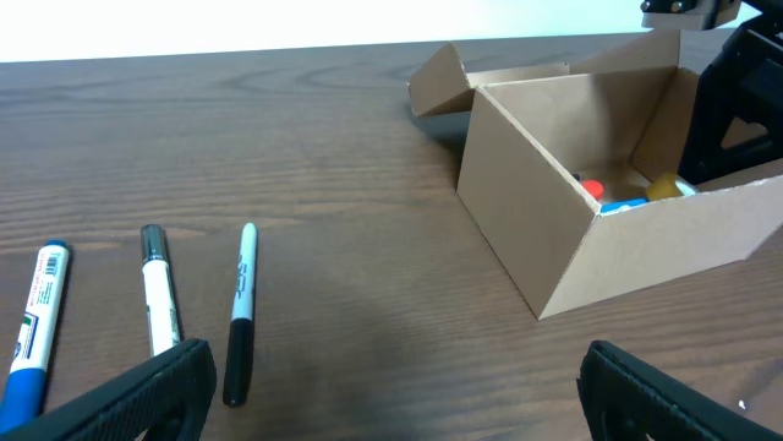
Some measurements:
How far laterally do the gripper fingers have to travel to be aligned with the box at (596, 124)?
17.8cm to the right.
How far laterally do the gripper fingers have to travel to be aligned with the white marker at (162, 311)?
14.0cm to the left.
How far laterally do the gripper fingers have to travel to be aligned with the blue-capped marker at (22, 397)?
19.0cm to the left.
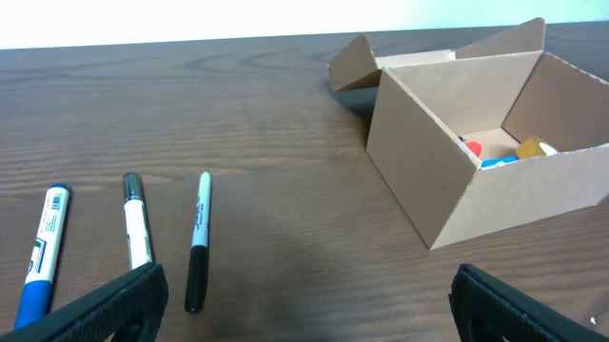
How far laterally do the gripper fingers have to travel to be aligned with the blue-capped marker at (34, 302)?
18.3cm to the left.
How far laterally do the gripper fingers have to travel to be aligned with the white marker at (138, 240)?
13.1cm to the left.
How far laterally do the gripper fingers have to travel to be aligned with the box at (500, 99)?
22.1cm to the right.
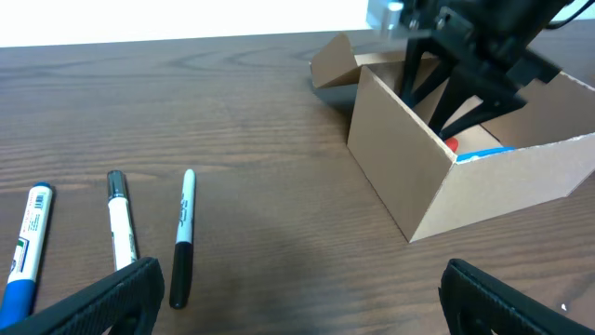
How far laterally do the gripper fingers have to travel to be aligned with the box at (442, 194)?
10.5cm to the right.
How far laterally do the gripper fingers have to travel to be aligned with the white marker at (123, 236)?
14.0cm to the left.
How far laterally do the gripper fingers have to travel to be aligned with the blue-capped marker at (17, 301)?
19.0cm to the left.
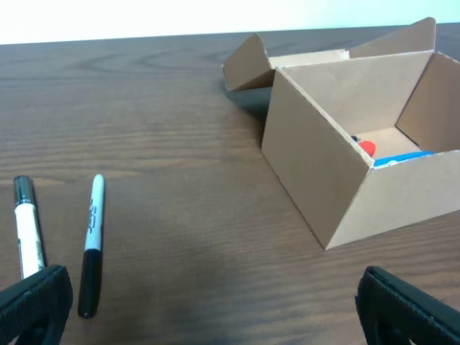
How far laterally do the gripper fingers have to travel to be aligned with the white marker at (30, 242)?
14.0cm to the left.
How far laterally do the gripper fingers have to travel to be aligned with the box at (406, 100)?
22.9cm to the right.
